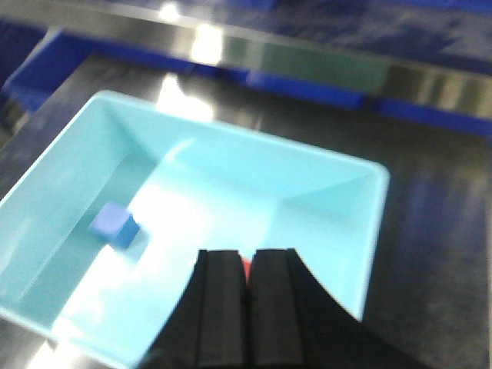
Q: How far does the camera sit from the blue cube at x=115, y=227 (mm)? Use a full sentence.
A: Looking through the camera, the blue cube at x=115, y=227 is about 389 millimeters away.
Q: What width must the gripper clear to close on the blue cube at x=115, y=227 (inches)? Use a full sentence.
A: Width-wise, the blue cube at x=115, y=227 comes in at 1.8 inches.
